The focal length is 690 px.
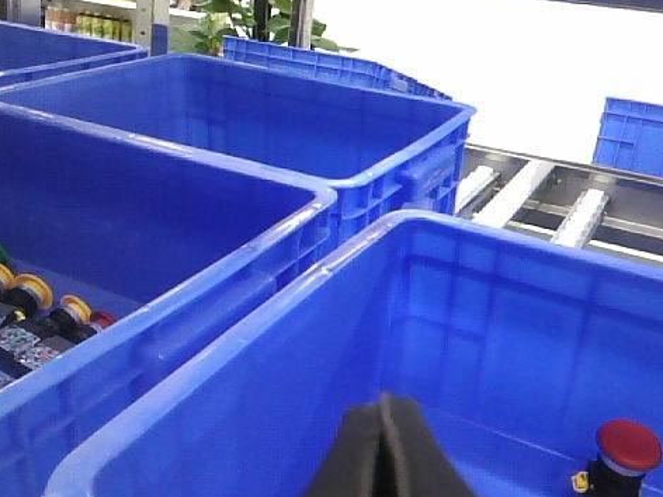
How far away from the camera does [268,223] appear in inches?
21.44

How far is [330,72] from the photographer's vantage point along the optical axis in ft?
5.232

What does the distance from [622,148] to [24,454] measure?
1.357m

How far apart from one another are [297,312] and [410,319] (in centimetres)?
15.9

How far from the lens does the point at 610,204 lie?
1.082 meters

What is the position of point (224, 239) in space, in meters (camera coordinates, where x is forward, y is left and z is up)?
(0.572, 0.088, 0.007)

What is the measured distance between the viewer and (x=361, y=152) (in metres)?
0.847

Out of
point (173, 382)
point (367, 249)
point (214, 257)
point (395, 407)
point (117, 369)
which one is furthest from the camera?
point (214, 257)

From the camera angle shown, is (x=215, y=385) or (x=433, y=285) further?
(x=433, y=285)

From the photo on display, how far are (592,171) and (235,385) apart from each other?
0.903 meters

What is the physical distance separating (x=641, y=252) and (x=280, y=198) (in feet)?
2.393

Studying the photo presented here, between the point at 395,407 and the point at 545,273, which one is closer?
the point at 395,407

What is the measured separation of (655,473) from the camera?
1.514ft

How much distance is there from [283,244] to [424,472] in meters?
0.372

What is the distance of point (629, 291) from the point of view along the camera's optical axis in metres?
0.423

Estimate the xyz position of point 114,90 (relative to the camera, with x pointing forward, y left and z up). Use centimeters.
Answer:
(87.0, 26.4, 19.3)

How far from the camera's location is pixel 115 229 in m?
0.625

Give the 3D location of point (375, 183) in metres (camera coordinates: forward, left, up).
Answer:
(0.569, -0.037, 0.054)

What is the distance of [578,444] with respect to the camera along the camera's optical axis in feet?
1.582

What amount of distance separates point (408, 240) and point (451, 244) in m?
0.031

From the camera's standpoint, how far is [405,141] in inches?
32.07

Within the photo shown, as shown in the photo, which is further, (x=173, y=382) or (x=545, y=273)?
(x=545, y=273)

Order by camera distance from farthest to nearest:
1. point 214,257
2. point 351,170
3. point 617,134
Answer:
point 617,134 → point 351,170 → point 214,257
